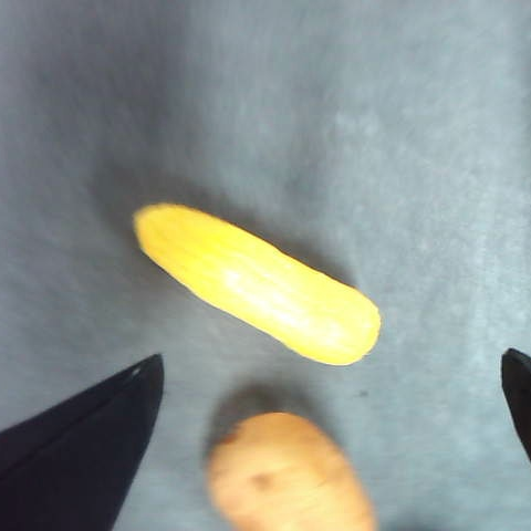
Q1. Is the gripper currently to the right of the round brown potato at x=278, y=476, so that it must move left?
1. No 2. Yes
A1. 2

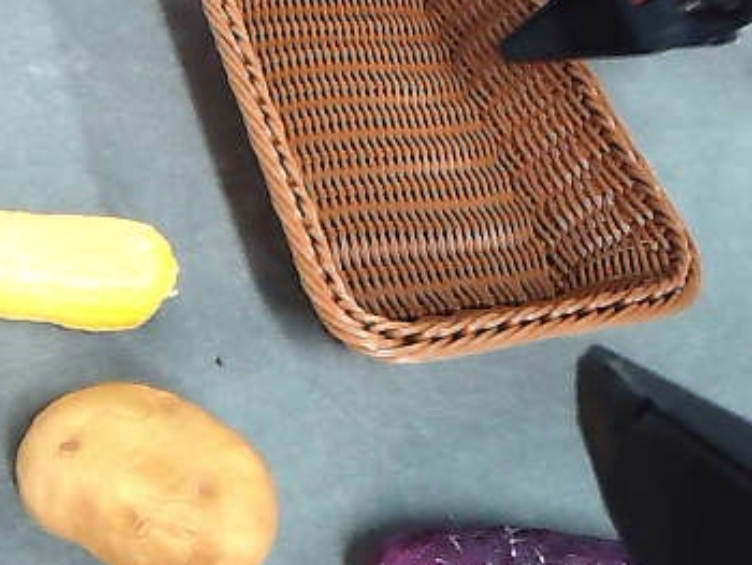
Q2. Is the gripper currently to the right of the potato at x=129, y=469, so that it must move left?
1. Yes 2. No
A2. 1

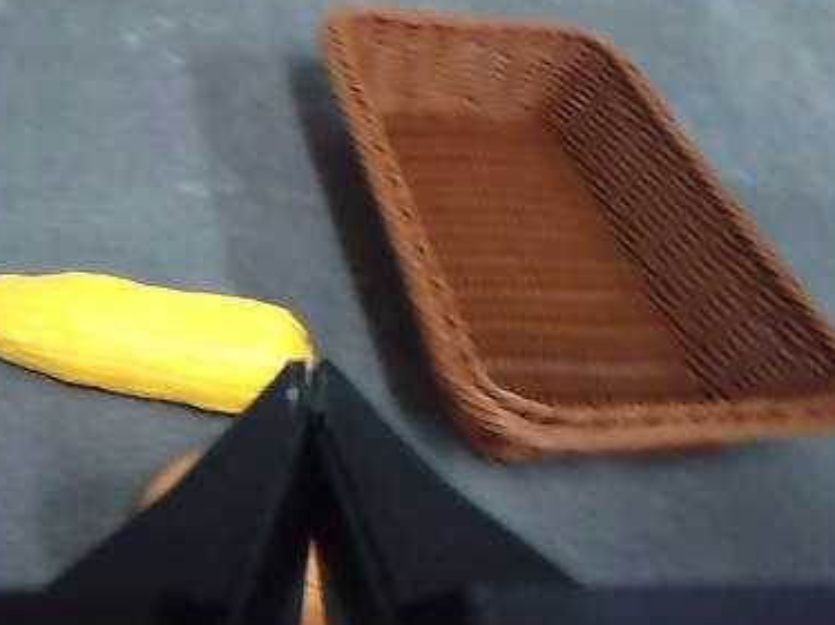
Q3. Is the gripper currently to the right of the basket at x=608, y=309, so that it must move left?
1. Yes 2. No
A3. 2

